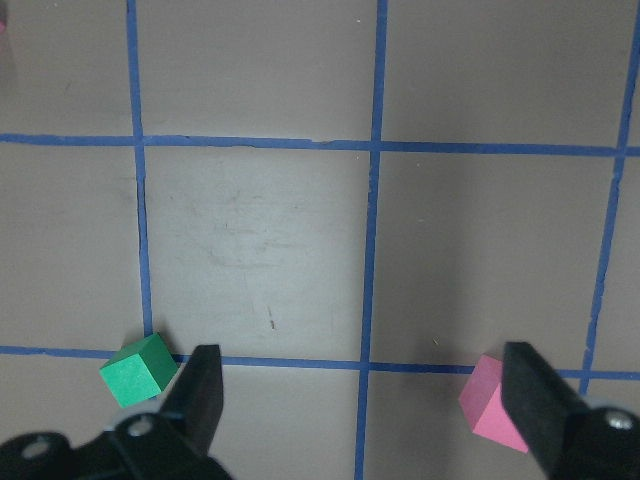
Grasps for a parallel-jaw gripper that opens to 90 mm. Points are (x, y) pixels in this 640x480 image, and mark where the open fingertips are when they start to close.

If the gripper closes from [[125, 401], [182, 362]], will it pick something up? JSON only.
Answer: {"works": true}

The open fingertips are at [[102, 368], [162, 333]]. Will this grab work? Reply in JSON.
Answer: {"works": true}

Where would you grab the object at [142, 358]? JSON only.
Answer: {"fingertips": [[119, 337], [165, 393]]}

